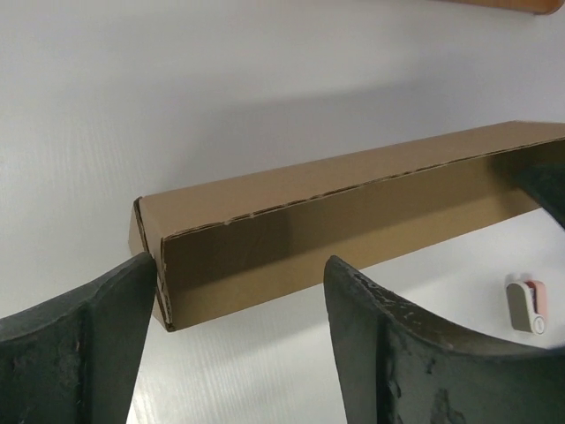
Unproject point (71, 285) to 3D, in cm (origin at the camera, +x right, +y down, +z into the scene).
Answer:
(-17.8, 6.2, 30.7)

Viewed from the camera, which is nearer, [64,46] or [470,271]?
[64,46]

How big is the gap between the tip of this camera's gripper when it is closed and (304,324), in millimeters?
259

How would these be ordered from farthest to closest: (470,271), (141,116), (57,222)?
(470,271) > (141,116) > (57,222)

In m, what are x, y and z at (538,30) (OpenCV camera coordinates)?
(0.371, -0.264, 0.579)

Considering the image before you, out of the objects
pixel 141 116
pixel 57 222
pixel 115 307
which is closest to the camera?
pixel 115 307

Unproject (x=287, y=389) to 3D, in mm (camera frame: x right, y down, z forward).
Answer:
(4, 174, 371)

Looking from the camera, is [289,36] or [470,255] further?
[470,255]

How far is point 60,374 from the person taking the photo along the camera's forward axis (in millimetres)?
73

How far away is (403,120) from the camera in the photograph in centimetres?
46.5

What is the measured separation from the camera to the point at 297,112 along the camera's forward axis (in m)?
0.410

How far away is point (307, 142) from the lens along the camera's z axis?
411 millimetres

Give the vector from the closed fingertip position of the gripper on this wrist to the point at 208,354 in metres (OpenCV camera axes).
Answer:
(-0.051, 0.113, 0.197)

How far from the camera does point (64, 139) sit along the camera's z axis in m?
0.317

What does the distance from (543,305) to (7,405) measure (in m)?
0.568

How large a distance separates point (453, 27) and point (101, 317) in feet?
1.861

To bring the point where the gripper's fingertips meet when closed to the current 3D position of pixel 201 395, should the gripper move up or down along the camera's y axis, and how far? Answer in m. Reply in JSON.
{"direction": "down", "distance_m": 0.148}

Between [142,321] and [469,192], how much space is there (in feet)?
0.601

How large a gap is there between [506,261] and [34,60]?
0.569 metres

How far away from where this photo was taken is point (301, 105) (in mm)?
413

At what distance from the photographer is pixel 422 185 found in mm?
200

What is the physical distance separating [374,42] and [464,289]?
0.314m

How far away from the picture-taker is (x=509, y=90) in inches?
21.35

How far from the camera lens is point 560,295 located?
53.6cm

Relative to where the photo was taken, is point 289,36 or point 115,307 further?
point 289,36

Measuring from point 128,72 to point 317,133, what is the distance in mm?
200

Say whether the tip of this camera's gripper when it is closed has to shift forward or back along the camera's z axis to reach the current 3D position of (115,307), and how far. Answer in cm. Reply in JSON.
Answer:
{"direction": "back", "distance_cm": 4.7}
